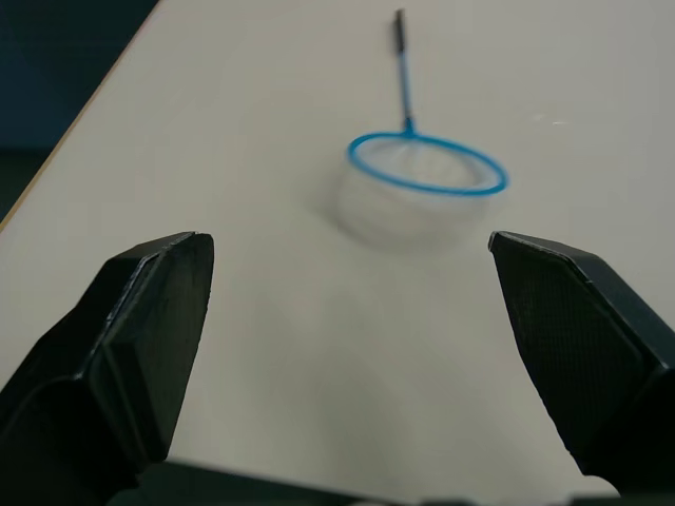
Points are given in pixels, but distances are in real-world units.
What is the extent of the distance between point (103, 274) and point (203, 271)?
0.086 feet

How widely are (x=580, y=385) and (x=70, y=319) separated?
80 mm

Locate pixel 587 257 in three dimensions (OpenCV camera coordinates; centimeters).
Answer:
(4.4, 0.0, 7.0)

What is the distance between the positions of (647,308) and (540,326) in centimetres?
2.0

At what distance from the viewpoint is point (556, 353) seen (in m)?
0.074

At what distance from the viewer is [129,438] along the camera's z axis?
6.1 centimetres

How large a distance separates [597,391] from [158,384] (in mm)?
69

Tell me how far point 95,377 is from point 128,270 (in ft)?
0.064

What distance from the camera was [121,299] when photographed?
61 millimetres

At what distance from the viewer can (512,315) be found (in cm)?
9.2

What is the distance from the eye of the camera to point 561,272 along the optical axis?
0.071 m

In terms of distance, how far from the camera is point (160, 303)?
0.067m

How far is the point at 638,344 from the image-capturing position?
2.22 inches

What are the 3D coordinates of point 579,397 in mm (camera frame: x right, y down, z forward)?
(41, 24, 68)

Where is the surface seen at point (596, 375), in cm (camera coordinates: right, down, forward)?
(4.1, 1.9, 6.3)

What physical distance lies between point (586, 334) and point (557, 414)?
0.060ft

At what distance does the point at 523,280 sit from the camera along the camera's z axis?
0.279 ft

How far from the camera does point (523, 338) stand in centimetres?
8.7
